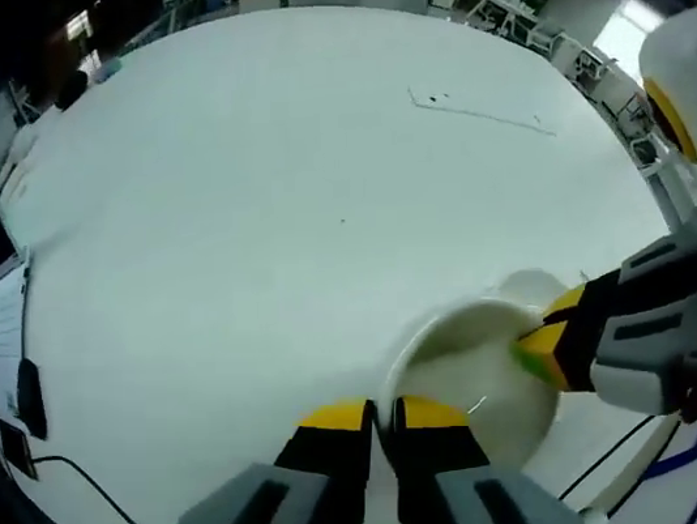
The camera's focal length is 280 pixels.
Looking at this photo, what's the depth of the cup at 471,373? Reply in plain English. From the look of it, the cup at 471,373 is 12.9 cm from the camera.
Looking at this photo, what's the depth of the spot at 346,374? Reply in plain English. The distance between the lens and the spot at 346,374 is 19.4 cm.
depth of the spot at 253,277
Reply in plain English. The estimated depth of the spot at 253,277 from the camera is 21.9 cm.
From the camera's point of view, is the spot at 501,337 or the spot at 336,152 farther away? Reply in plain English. Out of the spot at 336,152 and the spot at 501,337, the one further from the camera is the spot at 336,152.
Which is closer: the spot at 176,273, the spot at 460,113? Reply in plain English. The nearer to the camera, of the spot at 176,273 and the spot at 460,113, is the spot at 176,273.
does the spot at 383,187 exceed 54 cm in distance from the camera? No.
